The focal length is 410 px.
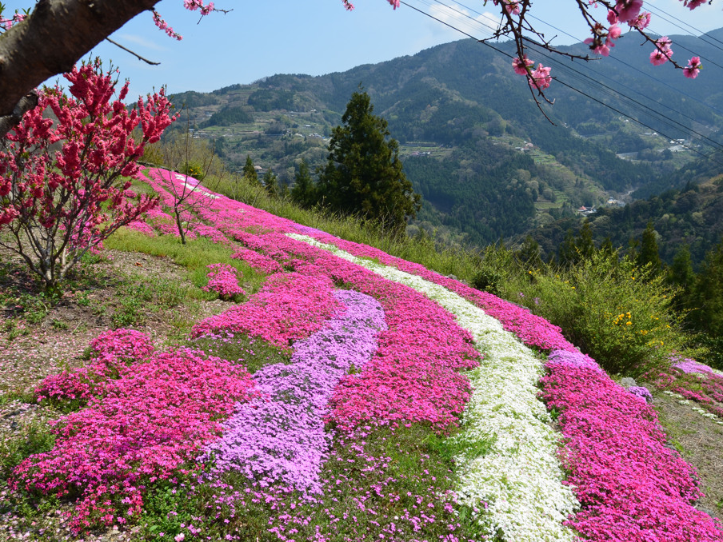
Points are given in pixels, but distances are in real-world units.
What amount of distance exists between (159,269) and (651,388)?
12.5 metres

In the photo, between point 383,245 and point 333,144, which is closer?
point 383,245

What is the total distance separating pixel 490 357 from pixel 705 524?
4305mm

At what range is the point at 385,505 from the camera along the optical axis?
452 cm

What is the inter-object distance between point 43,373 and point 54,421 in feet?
3.97

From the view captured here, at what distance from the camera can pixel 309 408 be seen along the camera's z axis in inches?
236

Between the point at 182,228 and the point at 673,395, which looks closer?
the point at 673,395

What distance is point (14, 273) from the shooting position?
7.99 metres

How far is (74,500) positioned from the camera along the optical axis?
392 centimetres

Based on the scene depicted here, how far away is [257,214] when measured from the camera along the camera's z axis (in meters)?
19.5

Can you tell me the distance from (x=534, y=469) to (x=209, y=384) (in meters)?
4.50

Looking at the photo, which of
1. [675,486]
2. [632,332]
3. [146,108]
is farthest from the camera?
[632,332]

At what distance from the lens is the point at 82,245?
931 centimetres

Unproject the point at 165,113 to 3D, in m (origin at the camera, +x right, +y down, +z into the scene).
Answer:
(-3.94, -3.19, 8.47)

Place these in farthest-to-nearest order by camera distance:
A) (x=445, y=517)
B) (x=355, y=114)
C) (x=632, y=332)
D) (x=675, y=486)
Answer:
(x=355, y=114), (x=632, y=332), (x=675, y=486), (x=445, y=517)

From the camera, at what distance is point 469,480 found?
502 cm

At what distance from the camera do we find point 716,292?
29.2 metres

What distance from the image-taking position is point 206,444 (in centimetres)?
461

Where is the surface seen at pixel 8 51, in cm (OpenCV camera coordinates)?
(-143, -89, 172)

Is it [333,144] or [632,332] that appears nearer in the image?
[632,332]

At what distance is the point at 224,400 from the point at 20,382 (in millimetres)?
2521

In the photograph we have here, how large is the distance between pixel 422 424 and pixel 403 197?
25519 mm

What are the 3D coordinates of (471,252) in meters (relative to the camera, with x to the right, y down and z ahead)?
(5.19, -0.89, 19.23)
